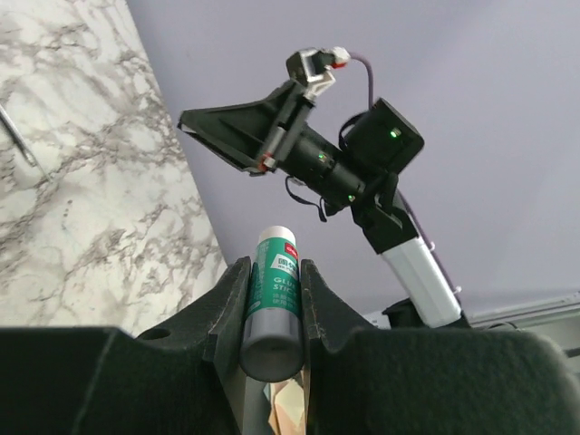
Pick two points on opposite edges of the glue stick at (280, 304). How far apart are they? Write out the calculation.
Actual size ≈ 1.4 cm
Opposite edges: (246, 304), (300, 304)
Size in pixels = 300 - 246 = 54 px
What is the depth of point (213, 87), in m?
0.765
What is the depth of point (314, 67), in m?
0.386
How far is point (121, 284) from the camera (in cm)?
49.4
